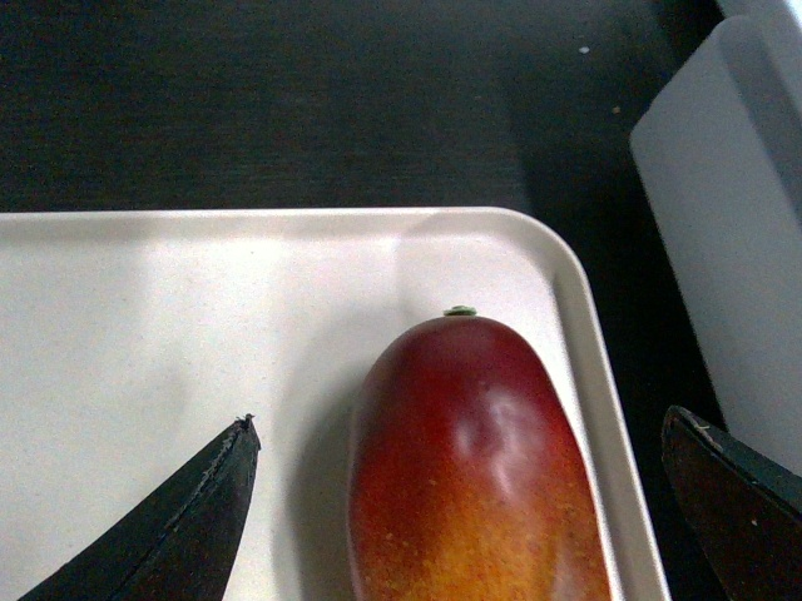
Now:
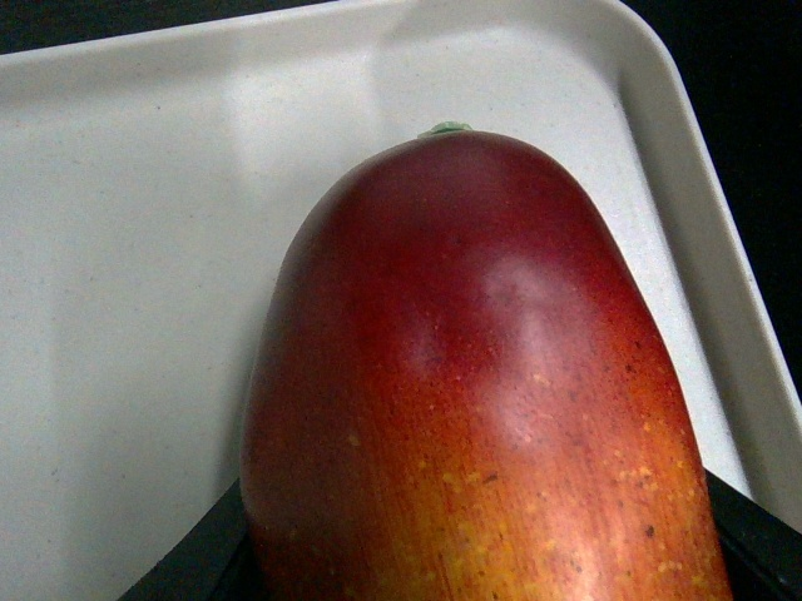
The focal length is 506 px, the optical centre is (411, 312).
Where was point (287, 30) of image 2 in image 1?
[347, 219]
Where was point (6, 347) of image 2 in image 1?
[122, 402]
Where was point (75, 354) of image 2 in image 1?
[170, 413]
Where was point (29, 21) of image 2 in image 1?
[174, 185]
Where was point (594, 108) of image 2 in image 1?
[535, 293]
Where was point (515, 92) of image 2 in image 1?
[487, 276]
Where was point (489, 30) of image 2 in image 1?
[474, 235]
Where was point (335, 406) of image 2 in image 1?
moved
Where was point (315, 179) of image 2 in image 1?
[350, 315]
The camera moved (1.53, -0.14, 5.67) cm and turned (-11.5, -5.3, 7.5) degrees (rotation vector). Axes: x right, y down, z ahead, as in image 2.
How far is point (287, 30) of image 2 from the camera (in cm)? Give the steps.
Same point in image 1: (347, 219)
Lens distortion: small
With the camera's turn undone = (347, 219) rotated by (11.5, 5.3, -7.5) degrees = (373, 117)
Shift in y = 117 - 30 = 87 px
Pixels from centre = 117 - 312 = -195 px
Depth = (focal length × move down - pixels from centre × move ahead) / shift = (506 × (-0.14) - (-195) × 5.67) / 87 = (-70.84 - (-1105.65)) / 87 = 1034.81 / 87 = 11.9 cm
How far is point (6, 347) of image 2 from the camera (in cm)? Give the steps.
Same point in image 1: (122, 402)
Lens distortion: small
With the camera's turn undone = (122, 402) rotated by (11.5, 5.3, -7.5) degrees = (193, 329)
Shift in x = 193 - 6 = 187 px
Pixels from centre = 193 - 411 = -218 px
Depth = (focal length × move right - pixels from centre × move ahead) / shift = (506 × 1.53 - (-218) × 5.67) / 187 = (774.18 - (-1236.06)) / 187 = 2010.24 / 187 = 10.7 cm
